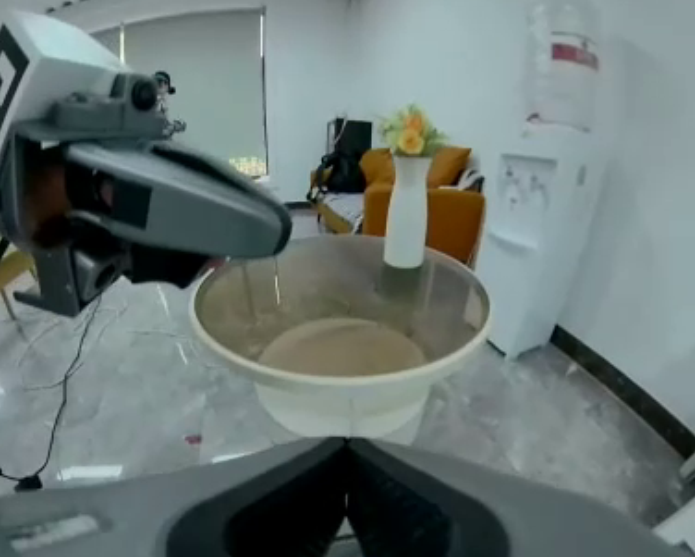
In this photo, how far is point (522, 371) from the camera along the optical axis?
978 mm

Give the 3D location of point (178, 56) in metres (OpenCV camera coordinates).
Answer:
(-2.090, -2.785, 2.660)

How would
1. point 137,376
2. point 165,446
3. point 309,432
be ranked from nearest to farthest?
point 309,432 → point 165,446 → point 137,376

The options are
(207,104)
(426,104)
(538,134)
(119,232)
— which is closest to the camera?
(119,232)

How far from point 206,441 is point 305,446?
80.5cm

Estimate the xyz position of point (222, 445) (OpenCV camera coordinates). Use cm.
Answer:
(-35.4, 46.5, 67.0)

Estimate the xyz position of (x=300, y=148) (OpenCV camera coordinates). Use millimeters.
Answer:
(-635, -1755, 3581)

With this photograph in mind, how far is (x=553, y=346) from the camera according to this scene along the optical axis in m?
1.105

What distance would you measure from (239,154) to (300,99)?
1.084 metres

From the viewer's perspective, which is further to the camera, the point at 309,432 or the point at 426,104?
the point at 426,104

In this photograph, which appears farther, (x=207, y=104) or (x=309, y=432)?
(x=207, y=104)

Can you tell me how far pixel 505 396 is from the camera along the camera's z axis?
86.8 centimetres

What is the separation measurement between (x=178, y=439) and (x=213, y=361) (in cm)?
34.9

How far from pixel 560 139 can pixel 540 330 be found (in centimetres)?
76.7

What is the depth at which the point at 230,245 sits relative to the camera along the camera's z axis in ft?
0.370

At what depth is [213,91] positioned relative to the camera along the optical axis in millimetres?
3001

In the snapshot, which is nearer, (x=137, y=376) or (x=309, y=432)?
(x=309, y=432)

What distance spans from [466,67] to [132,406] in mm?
2399

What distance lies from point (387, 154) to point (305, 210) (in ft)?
5.610

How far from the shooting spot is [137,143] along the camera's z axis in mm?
126

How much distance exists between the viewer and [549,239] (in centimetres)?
84.1

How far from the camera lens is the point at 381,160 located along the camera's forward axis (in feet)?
8.249

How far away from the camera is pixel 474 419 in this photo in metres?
0.794
